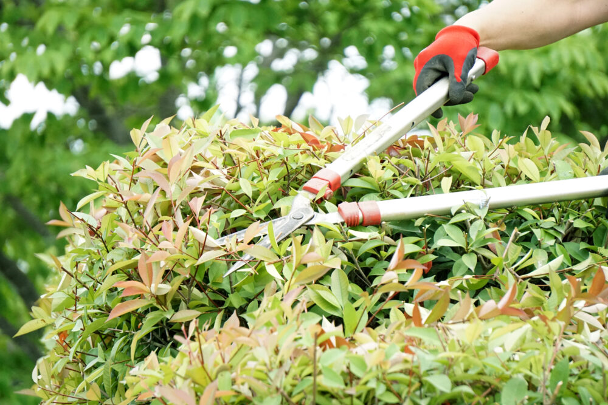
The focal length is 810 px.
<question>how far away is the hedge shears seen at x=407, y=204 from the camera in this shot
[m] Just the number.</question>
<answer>0.932</answer>
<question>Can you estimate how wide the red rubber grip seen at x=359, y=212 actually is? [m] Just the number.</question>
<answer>0.026</answer>
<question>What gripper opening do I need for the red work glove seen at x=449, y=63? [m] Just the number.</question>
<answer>0.096</answer>
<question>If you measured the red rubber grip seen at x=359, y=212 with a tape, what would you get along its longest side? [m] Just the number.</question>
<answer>0.050</answer>
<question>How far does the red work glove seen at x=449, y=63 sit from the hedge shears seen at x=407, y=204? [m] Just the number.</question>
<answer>0.286</answer>
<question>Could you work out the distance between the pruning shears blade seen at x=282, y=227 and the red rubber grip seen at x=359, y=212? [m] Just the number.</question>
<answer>0.090</answer>
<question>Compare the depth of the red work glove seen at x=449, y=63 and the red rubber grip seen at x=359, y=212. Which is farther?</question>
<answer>red work glove</answer>
